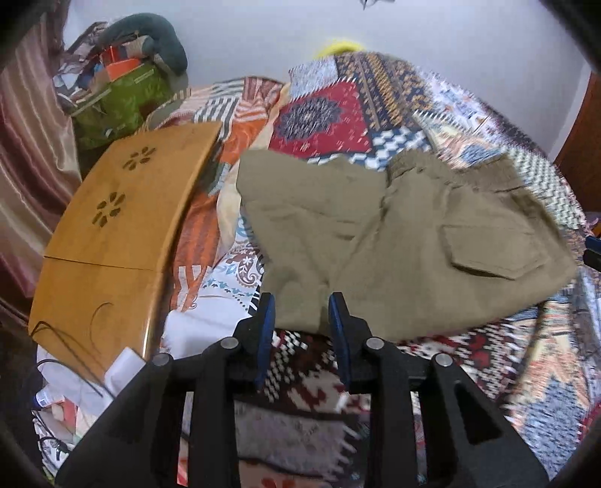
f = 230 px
Is the spot at (228,294) out past 0.1m from the camera?
Yes

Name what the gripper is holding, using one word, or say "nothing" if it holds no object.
Nothing

whether the wooden lap table at (113,240) is farther from the viewer than the olive-khaki pants at (406,240)
Yes

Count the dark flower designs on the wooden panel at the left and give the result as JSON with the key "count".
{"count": 2}

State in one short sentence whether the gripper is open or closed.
The gripper is open.

